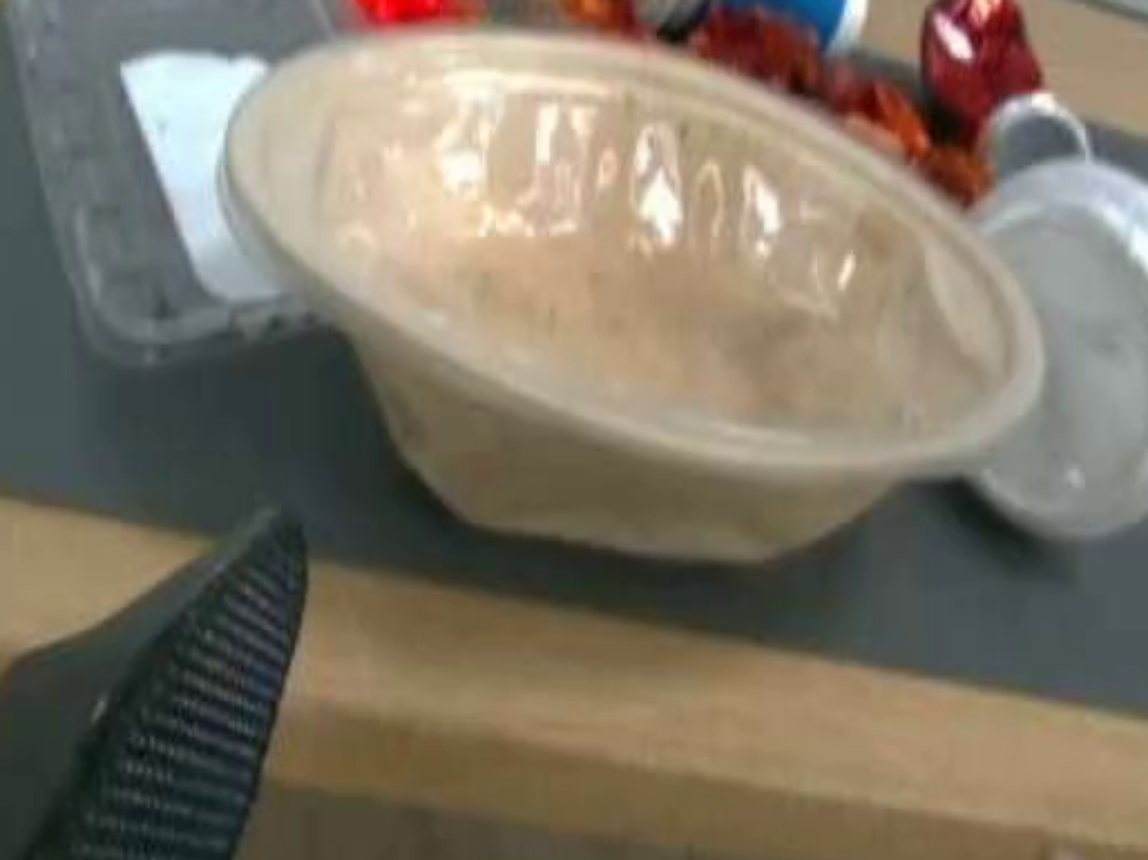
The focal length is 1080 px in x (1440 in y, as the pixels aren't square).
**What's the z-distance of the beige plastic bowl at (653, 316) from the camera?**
31.1 cm

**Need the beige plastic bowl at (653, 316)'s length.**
18.4 cm

